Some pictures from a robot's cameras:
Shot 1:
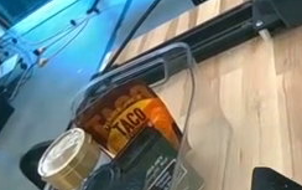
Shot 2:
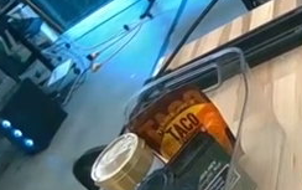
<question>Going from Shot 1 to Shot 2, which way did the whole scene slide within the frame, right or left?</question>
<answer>Right</answer>
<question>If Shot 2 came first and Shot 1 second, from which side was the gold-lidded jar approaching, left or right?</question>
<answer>Right</answer>
